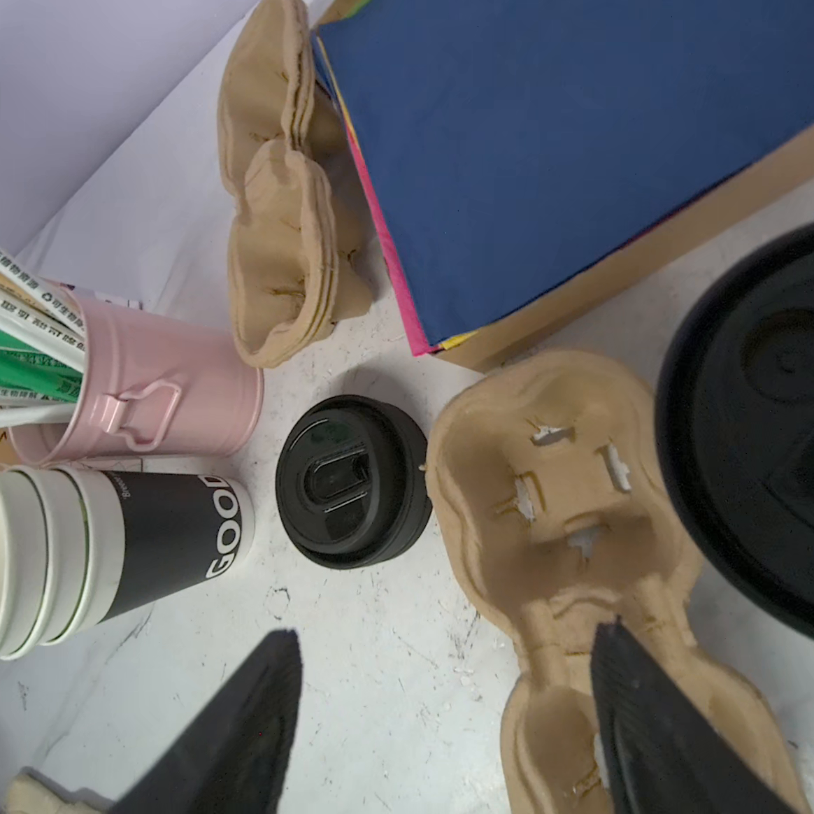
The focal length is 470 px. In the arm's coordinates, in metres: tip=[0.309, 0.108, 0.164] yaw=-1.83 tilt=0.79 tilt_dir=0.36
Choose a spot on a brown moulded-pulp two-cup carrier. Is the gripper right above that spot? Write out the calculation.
Brown moulded-pulp two-cup carrier: pixel (572, 553)
Going straight down, the gripper lands at: (597, 551)
Error right in the picture ≈ -0.013 m
Error up in the picture ≈ -0.003 m
Picture right, in the arm's axes = (cos(yaw), sin(yaw)) = (cos(-1.83), sin(-1.83)) = (-0.256, -0.967)
Picture up, in the arm's axes = (-sin(yaw), cos(yaw)) = (0.967, -0.256)
Move = error right · picture right + error up · picture up = -0.013 · (-0.256, -0.967) + (-0.003) · (0.967, -0.256) = (0.000, 0.013) m
Goal = tip + move = (0.309, 0.108) + (0.000, 0.013) = (0.309, 0.121) m
Distance to move = √(0.000² + 0.013²) = 0.013 m
Lined up (within 0.02 m)? 0.013 < 0.02, so yes
